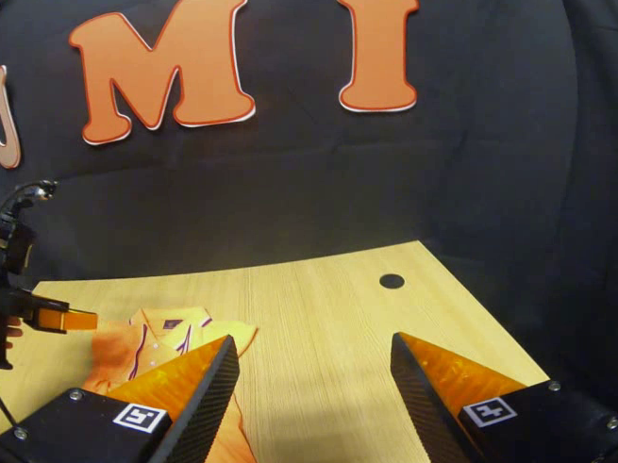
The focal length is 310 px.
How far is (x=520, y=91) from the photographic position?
465 mm

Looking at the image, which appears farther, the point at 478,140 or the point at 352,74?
the point at 478,140

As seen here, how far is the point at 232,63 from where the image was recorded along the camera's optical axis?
0.42 m

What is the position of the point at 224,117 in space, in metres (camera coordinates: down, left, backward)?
(-0.224, 0.148, -0.479)

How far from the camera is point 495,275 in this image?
0.68 m

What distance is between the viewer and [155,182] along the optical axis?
0.53 metres

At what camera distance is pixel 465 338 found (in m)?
0.40

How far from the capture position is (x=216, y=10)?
1.176 feet

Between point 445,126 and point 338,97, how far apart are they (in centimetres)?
23.6

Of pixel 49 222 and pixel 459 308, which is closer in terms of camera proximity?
pixel 459 308

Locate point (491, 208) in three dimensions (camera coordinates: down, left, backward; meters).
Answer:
(-0.054, -0.424, -0.612)

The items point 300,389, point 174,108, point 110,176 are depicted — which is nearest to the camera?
point 300,389

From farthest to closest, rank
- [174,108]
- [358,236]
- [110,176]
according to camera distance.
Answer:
[358,236]
[110,176]
[174,108]

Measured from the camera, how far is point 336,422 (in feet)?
1.00

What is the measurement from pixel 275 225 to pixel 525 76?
675mm

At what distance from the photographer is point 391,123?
1.723 ft

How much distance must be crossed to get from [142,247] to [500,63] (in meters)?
0.92

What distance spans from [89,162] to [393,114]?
2.023 feet

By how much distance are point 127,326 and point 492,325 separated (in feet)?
2.13

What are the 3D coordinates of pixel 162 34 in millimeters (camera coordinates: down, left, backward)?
(-377, 250, -364)

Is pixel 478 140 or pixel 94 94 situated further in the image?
pixel 478 140

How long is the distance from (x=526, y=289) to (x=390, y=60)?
2.306 ft

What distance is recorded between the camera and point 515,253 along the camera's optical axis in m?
0.62
